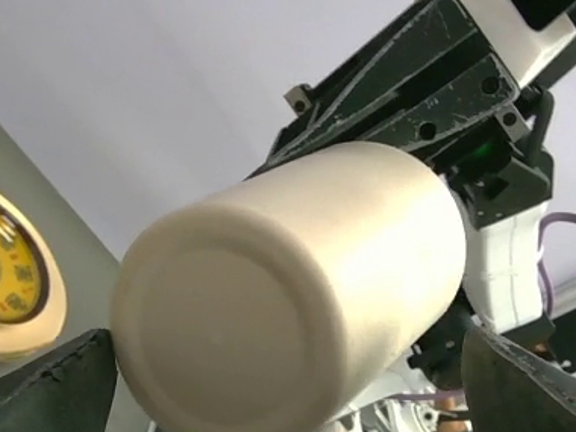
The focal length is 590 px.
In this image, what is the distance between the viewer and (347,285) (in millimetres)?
124

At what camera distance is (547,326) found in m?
0.55

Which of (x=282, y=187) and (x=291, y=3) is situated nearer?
(x=282, y=187)

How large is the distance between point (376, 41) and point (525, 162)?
0.15 metres

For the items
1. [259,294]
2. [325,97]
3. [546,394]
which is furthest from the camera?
[325,97]

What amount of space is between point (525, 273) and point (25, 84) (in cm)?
67.8

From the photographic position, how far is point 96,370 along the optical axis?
133mm

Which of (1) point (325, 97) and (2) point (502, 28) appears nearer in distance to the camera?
(2) point (502, 28)

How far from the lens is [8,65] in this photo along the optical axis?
2.636 ft

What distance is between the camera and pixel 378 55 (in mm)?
267

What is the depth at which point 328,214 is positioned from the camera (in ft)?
0.45

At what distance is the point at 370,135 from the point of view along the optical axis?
9.95 inches

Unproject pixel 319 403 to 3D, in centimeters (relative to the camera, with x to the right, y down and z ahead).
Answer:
(0.7, 3.9, 12.1)

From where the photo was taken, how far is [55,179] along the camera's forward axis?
0.86 metres

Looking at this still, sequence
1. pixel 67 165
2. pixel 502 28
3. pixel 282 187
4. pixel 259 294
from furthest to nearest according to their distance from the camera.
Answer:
pixel 67 165
pixel 502 28
pixel 282 187
pixel 259 294

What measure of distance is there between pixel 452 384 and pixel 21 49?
0.68 meters

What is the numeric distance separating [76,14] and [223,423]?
0.76 meters

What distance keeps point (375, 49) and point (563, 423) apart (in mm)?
221

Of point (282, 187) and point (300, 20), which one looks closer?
point (282, 187)

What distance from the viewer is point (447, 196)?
20.8cm

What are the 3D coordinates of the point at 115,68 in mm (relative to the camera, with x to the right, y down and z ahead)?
(-230, -195, 806)

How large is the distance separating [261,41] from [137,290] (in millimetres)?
705

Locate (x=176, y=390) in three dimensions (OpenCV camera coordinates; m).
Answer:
(-0.025, 0.039, 0.130)
